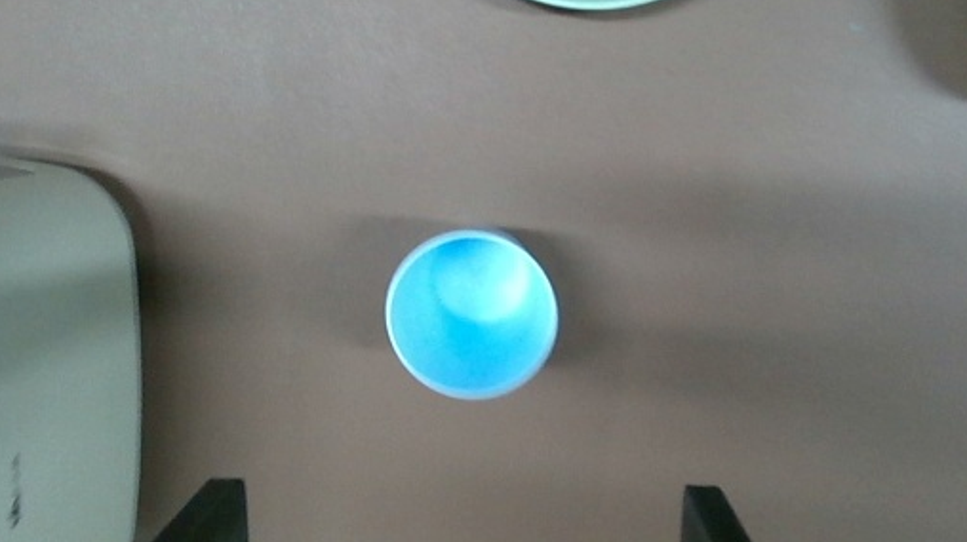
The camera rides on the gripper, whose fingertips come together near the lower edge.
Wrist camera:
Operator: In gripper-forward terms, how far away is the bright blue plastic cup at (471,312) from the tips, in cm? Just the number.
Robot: 24.8
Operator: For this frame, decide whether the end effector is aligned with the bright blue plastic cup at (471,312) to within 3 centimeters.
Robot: yes
